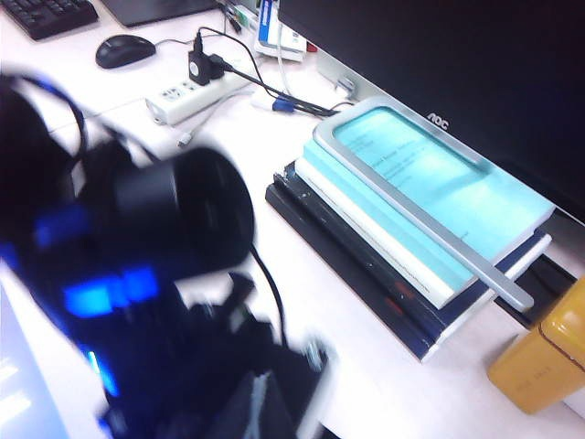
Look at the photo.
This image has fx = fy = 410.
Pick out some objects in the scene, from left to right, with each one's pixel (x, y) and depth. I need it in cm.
- black computer mouse: [117, 50]; 75.2 cm
- white power strip: [172, 105]; 65.3 cm
- black power plug: [202, 69]; 66.9 cm
- black book: [421, 326]; 44.6 cm
- light blue book: [487, 208]; 47.0 cm
- black computer monitor: [506, 79]; 35.1 cm
- yellow container: [547, 366]; 37.3 cm

